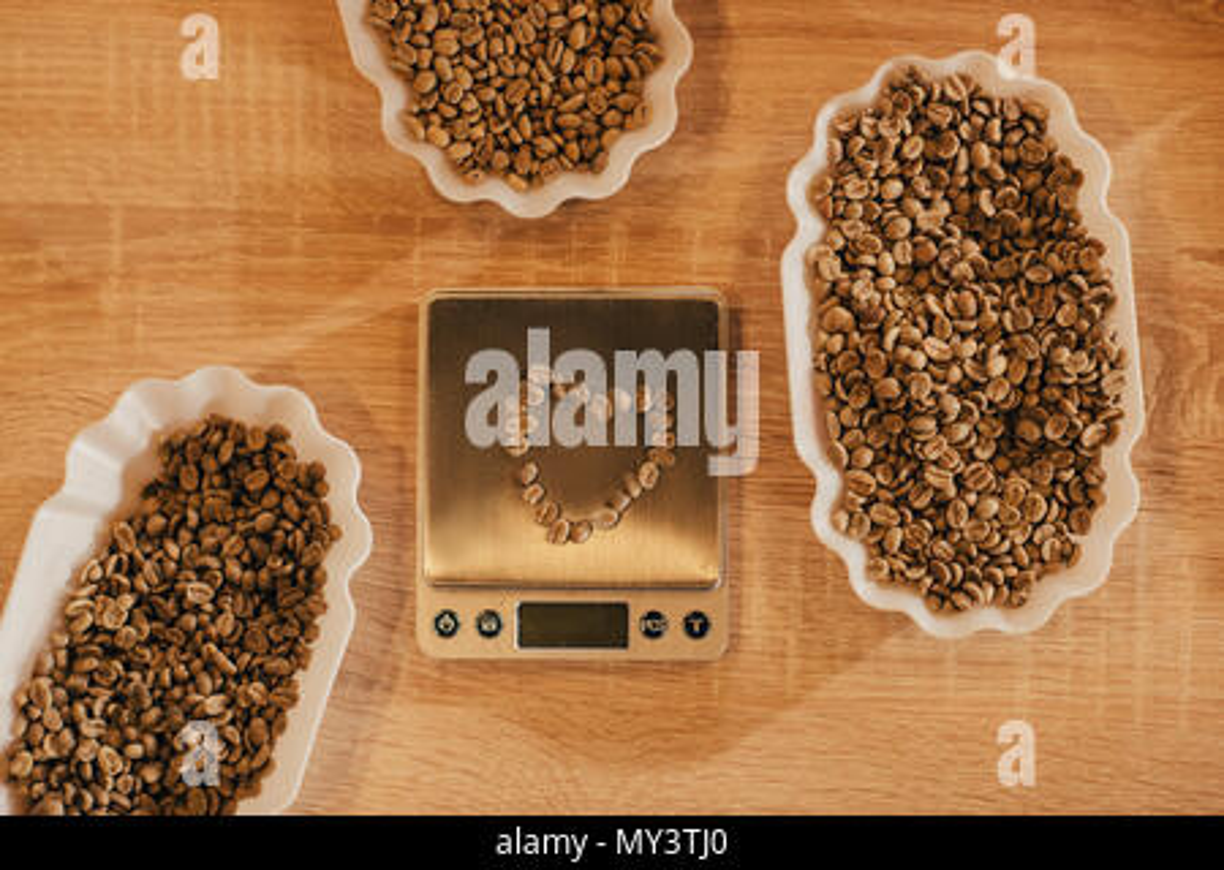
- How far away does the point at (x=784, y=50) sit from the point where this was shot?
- It's roughly 0.581 meters from the lens.
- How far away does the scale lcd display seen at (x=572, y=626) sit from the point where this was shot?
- It's roughly 0.561 meters from the lens.
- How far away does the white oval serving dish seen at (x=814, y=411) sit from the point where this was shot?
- It's roughly 0.540 meters from the lens.
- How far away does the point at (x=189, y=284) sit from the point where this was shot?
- It's roughly 0.578 meters from the lens.
